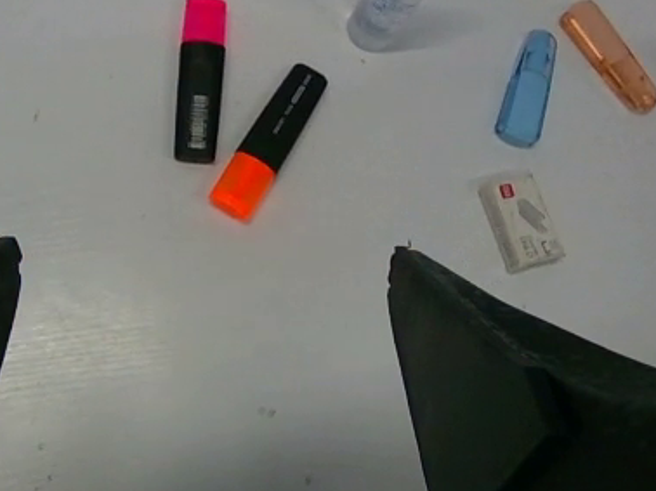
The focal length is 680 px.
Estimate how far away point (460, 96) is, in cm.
43.5
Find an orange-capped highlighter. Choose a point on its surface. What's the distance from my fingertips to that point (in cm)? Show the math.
Where the fingertips would meet: at (199, 259), depth: about 14.9 cm
Orange-capped highlighter: at (240, 189), depth: about 38.2 cm
Ahead = object depth - fingertip depth = 38.2 - 14.9 = 23.3 cm
Right of the fingertips: about 1.3 cm
Down from the fingertips: about -1.3 cm
Distance = sqrt(ahead^2 + right^2 + down^2) = sqrt(23.3^2 + 1.3^2 + (-1.3)^2) = 23.4 cm
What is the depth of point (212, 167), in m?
0.40
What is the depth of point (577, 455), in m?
0.07
